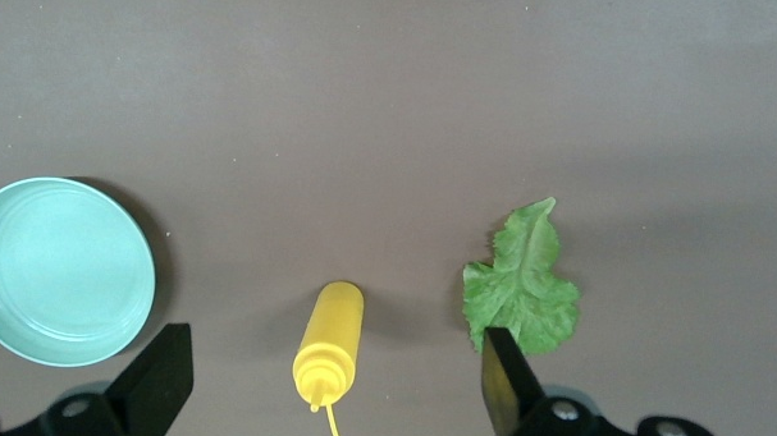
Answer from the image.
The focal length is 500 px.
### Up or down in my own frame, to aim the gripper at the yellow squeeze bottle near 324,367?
It's down.

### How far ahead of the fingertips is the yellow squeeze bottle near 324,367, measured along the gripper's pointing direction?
186 millimetres from the fingertips.

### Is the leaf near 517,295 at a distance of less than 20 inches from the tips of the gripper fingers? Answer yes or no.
yes

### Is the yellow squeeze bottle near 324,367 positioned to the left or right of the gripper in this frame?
left

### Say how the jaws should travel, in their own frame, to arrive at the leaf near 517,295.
You'd move 155 millimetres right, 114 millimetres down and 311 millimetres forward.

